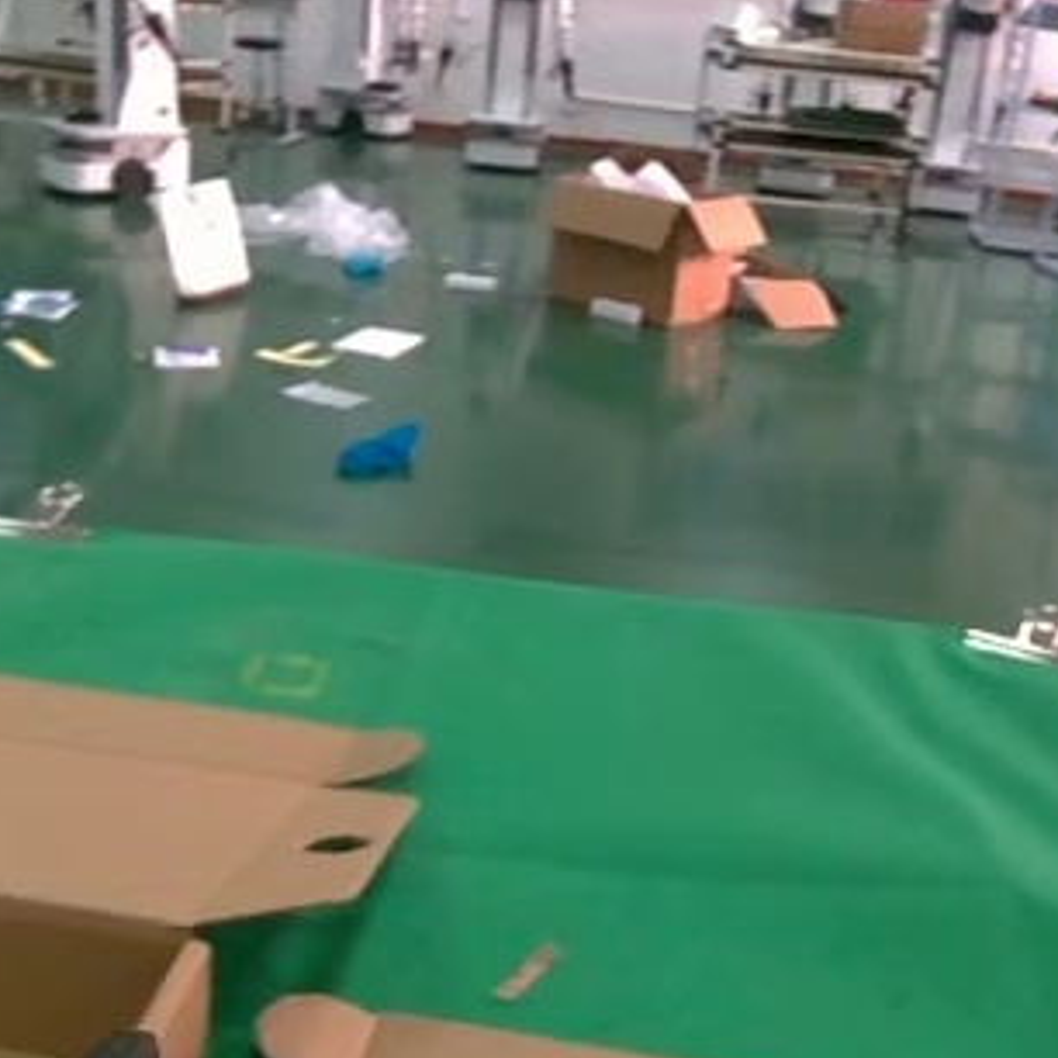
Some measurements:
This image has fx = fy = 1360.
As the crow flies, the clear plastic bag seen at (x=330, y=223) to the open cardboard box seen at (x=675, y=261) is 57.4 in.
